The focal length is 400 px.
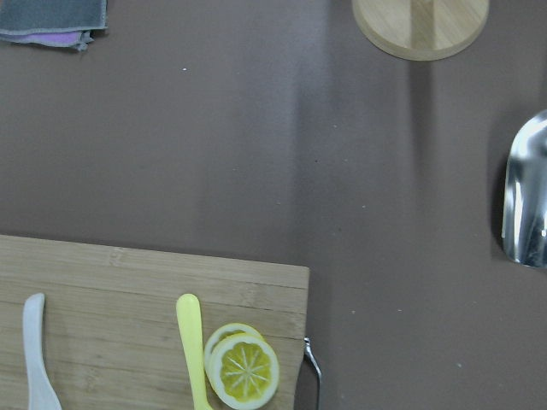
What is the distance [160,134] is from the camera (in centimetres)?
43.0

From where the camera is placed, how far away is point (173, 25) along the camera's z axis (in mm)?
464

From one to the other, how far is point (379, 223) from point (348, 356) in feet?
0.426

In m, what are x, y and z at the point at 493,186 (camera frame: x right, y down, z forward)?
(0.218, -0.017, 0.393)

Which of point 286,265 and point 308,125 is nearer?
point 286,265

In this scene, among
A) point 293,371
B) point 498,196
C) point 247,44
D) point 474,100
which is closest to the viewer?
point 293,371

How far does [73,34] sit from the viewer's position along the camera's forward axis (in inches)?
18.16

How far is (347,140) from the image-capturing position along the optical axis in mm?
416

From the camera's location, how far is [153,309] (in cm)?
36.9

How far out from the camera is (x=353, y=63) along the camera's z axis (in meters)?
0.437

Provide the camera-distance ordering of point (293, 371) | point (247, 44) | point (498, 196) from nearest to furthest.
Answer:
point (293, 371), point (498, 196), point (247, 44)

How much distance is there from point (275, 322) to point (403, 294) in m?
0.124

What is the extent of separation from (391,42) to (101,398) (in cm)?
45.6

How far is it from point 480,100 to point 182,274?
0.355m

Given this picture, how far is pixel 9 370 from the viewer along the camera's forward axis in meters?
0.363

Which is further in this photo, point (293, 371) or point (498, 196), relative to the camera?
point (498, 196)

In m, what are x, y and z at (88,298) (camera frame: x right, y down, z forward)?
(-0.176, 0.090, 0.375)

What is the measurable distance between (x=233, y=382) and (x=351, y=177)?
8.79 inches

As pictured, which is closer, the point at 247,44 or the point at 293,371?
the point at 293,371

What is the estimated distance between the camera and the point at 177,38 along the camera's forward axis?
18.08 inches

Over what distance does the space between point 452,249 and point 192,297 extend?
251 millimetres

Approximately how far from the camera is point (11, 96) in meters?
0.453

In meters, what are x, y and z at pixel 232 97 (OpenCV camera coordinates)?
(-0.047, -0.117, 0.436)
